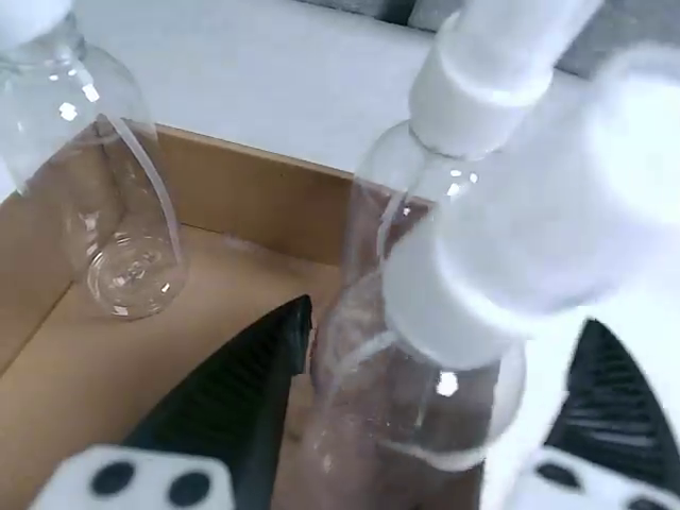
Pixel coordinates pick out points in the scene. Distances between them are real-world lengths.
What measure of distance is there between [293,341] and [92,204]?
0.089 metres

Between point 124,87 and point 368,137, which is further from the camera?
point 368,137

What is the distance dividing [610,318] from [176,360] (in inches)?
7.37

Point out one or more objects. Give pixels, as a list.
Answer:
- held bottle (414, 426)

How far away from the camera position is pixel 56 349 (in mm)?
180

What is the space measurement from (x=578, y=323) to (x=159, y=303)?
17.9 centimetres

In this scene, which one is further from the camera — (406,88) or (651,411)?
(406,88)

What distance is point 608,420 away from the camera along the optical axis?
0.283ft

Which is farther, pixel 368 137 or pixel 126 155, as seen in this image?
pixel 368 137

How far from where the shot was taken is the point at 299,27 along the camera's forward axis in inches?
13.49

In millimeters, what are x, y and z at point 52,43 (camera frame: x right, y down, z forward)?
(-70, -50, 112)

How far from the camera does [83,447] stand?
0.530ft

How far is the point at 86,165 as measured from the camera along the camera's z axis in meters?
0.139

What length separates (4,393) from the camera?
0.554 feet

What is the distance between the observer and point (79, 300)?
19.3cm

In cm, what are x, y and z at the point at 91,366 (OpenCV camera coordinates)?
(-9.6, 4.1, 17.9)

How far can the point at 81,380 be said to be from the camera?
0.175 m

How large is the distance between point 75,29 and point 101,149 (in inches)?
1.25
